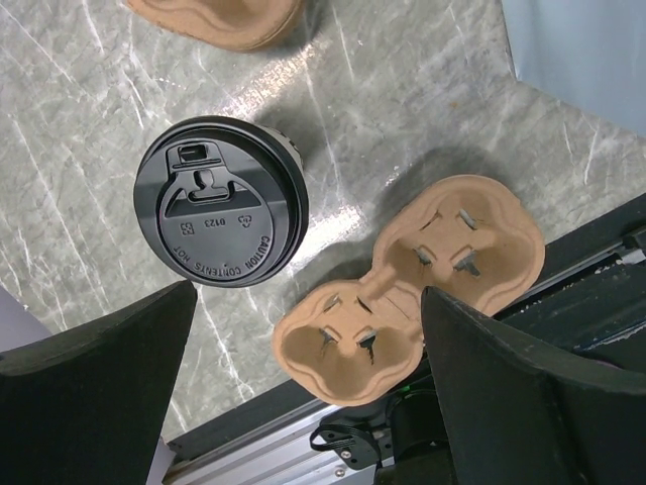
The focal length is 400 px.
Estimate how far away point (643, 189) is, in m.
0.287
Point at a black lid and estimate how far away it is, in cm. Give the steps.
Location: (220, 194)
Edges: (134, 201), (307, 201)
Span in pixels = 307 - 134 = 173 px
Real span: about 8.4 cm
Depth = focal length * real span / span in pixels = 400 * 8.4 / 173 = 19.4 cm
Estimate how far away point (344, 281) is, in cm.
29.0
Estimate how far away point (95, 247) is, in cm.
34.0
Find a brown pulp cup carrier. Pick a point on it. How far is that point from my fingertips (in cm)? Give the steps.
Where the fingertips would meet: pixel (305, 292), depth: about 14.9 cm
Brown pulp cup carrier: pixel (465, 239), depth: about 31.2 cm
Forward = object depth - fingertip depth = 31.2 - 14.9 = 16.3 cm
Right of the fingertips: about 12.0 cm
Down from the fingertips: about -2.2 cm
Straight-line distance = sqrt(forward^2 + right^2 + down^2) = sqrt(16.3^2 + 12.0^2 + (-2.2)^2) = 20.4 cm
